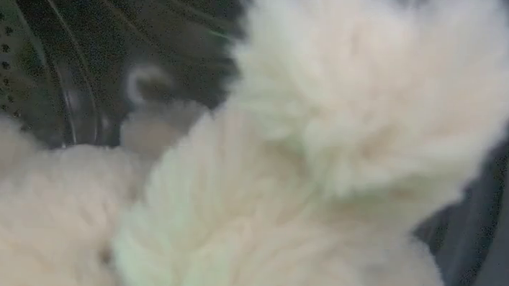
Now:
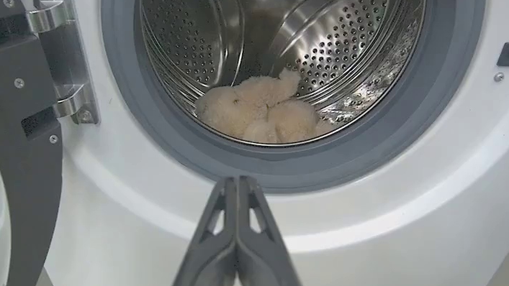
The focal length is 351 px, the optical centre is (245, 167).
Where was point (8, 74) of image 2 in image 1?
out of view
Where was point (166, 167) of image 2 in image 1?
out of view
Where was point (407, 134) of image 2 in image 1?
out of view
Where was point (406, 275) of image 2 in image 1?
out of view
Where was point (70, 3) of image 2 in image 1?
out of view
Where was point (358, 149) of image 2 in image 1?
out of view
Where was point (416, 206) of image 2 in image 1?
out of view
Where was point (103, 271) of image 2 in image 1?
out of view
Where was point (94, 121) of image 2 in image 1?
out of view
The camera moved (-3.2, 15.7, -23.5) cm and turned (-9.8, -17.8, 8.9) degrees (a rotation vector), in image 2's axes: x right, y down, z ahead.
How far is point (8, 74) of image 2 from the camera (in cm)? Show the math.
Same point in image 1: out of view, so can't triangulate
Depth ≈ 25.5 cm
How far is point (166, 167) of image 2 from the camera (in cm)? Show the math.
Same point in image 1: out of view, so can't triangulate
Depth ≈ 39.8 cm
